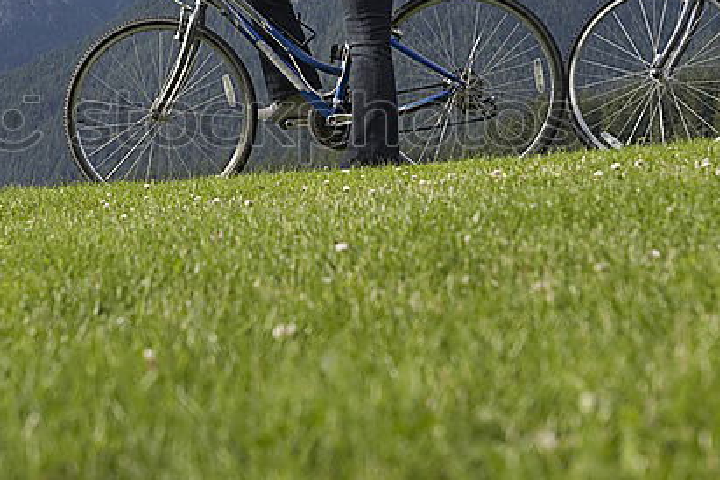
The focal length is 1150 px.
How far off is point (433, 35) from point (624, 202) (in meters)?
5.25

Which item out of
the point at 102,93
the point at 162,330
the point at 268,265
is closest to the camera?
the point at 162,330

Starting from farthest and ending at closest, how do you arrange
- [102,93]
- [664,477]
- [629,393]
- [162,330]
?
[102,93]
[162,330]
[629,393]
[664,477]

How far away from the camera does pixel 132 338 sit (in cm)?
344

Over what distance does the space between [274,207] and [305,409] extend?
3.98 metres

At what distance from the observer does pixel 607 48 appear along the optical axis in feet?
34.9

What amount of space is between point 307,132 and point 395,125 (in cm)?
103

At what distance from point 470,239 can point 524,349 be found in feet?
5.56

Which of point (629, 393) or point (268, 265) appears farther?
point (268, 265)

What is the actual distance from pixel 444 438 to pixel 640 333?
0.95 m

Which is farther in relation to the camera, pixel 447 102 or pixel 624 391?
pixel 447 102

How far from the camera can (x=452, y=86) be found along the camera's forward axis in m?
10.3

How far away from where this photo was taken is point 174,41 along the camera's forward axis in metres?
10.1

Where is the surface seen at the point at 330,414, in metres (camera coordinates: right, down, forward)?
(-0.07, 0.37, 2.50)

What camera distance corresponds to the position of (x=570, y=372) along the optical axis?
2.73 meters

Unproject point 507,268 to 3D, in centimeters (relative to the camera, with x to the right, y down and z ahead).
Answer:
(51, 10, 411)

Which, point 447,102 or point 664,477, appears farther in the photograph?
point 447,102

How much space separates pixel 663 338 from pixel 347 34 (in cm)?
691

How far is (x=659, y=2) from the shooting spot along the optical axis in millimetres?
10397

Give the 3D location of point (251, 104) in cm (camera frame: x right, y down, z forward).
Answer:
(-96, -120, 1004)

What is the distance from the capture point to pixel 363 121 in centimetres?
979

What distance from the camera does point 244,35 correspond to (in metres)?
10.2

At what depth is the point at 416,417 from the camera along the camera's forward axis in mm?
2524
